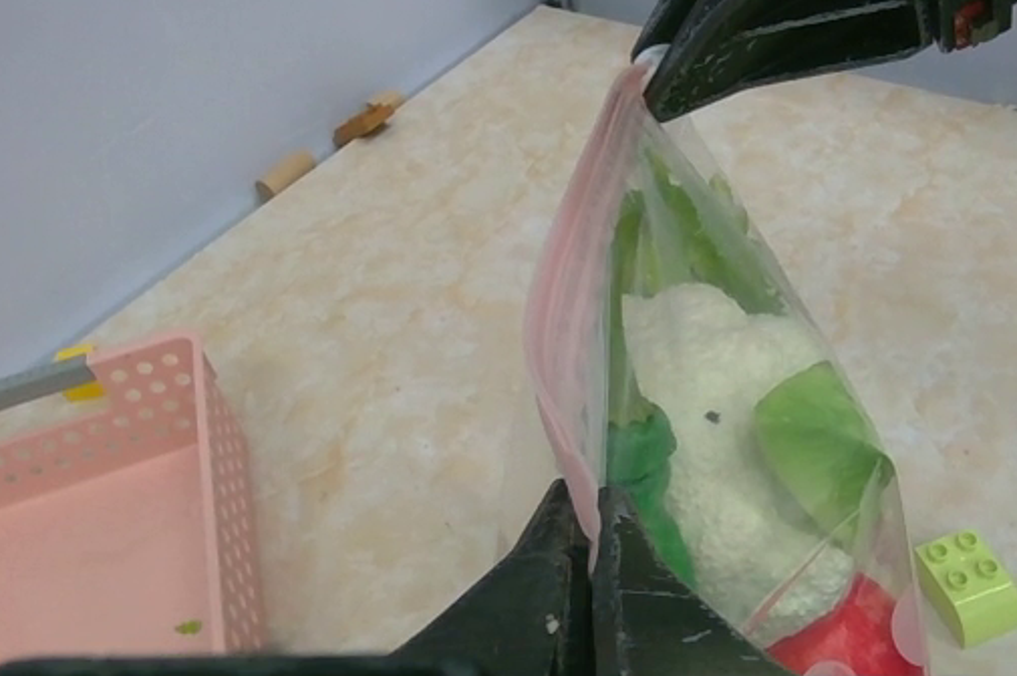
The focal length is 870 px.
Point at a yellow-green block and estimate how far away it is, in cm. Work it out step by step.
Pixel: (969, 584)
Edges: (944, 536), (995, 638)
Size in the image = sqrt((995 - 944)**2 + (638 - 536)**2) = 114 px
Physical size ~ 5.1 cm
Depth = focal length * physical size / size in the image = 870 * 5.1 / 114 = 38.9 cm
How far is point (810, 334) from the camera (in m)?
0.24
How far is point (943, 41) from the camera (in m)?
0.23
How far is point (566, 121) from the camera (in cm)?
74.3
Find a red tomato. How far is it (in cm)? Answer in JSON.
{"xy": [838, 638], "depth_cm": 22.7}
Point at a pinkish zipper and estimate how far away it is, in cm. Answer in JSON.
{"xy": [566, 296], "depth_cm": 17.9}
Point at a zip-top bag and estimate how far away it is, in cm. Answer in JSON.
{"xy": [728, 417], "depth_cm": 22.0}
